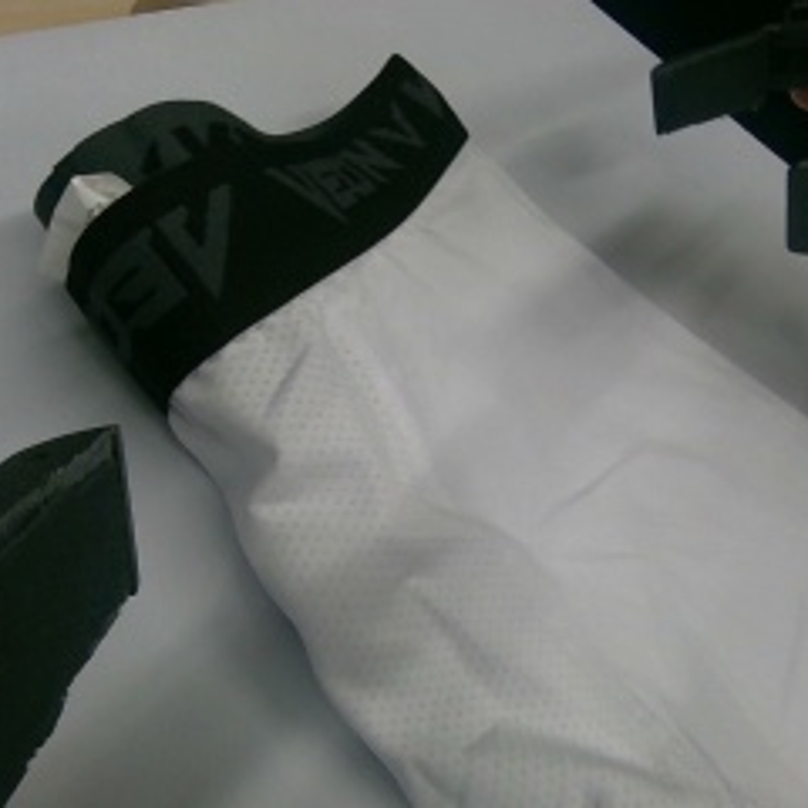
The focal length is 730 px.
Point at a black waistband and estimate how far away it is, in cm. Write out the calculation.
Location: (254, 210)
Endpoints: (185, 101), (318, 279)
Span in pixels = √((318 − 185)² + (279 − 101)²) = 222 px
Actual span ≈ 5.1 cm
Depth = focal length × actual span ÷ span in pixels = 730 × 5.1 ÷ 222 = 16.8 cm
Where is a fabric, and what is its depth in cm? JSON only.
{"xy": [536, 503], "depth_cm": 19.9}
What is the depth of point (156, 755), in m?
0.131
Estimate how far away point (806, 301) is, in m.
0.326
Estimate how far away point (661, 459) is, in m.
0.229
